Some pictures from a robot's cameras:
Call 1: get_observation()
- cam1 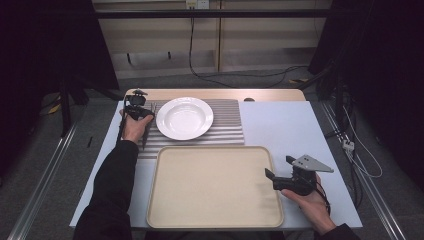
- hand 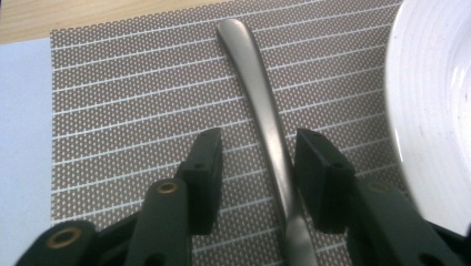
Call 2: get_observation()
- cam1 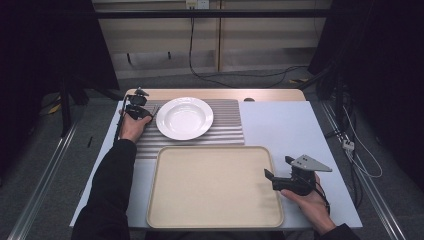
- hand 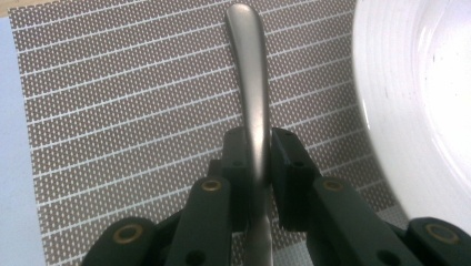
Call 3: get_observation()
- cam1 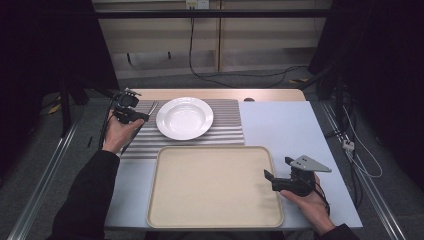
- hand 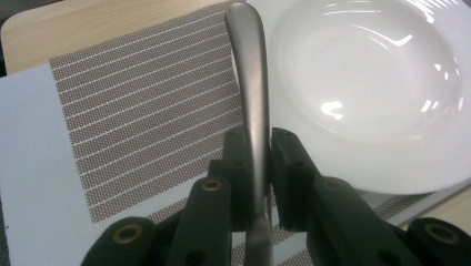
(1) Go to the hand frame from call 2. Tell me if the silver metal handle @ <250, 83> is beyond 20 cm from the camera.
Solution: no
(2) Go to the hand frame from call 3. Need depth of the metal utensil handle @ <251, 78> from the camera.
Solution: 9.6 cm
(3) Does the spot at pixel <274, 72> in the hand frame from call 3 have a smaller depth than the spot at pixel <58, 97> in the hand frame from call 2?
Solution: no
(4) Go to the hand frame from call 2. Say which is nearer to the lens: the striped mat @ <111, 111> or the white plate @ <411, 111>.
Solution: the white plate
